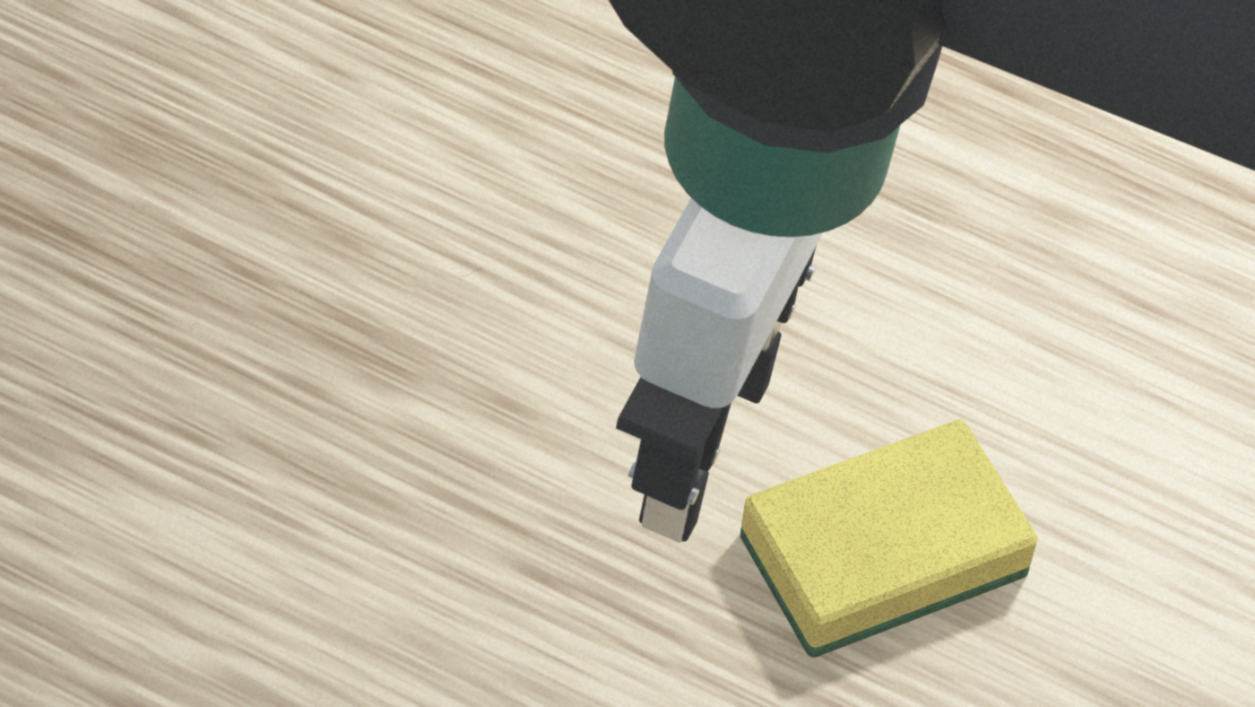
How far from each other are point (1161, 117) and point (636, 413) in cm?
19.8

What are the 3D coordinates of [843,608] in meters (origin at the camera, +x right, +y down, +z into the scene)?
(0.076, 0.090, 1.274)

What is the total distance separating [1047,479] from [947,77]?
19.7cm

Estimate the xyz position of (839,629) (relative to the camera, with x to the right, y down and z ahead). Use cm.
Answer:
(7.6, 9.8, 128.1)

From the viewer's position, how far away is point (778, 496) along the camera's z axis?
1.30m

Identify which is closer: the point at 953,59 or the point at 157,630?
the point at 157,630

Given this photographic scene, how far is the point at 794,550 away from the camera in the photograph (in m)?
1.29

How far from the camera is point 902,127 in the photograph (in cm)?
143.9

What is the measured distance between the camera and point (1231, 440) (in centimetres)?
135.8

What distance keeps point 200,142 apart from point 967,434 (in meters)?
0.33

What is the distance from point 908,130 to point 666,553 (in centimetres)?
22.7

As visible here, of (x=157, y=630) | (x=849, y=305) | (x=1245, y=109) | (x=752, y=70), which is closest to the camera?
(x=1245, y=109)

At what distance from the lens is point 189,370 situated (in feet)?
4.43

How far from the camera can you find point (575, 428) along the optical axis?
1.34 meters

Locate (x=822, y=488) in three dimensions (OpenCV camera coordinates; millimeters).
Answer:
(71, 49, 1303)

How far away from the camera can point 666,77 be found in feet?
4.75

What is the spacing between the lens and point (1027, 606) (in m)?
1.31

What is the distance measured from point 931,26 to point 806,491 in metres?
0.52

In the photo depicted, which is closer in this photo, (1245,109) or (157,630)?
(1245,109)

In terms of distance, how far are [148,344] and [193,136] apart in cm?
10.2

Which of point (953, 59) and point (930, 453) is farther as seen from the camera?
point (953, 59)

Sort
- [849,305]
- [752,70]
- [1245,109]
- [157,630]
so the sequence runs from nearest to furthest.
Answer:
[1245,109], [752,70], [157,630], [849,305]

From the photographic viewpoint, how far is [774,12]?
812 millimetres
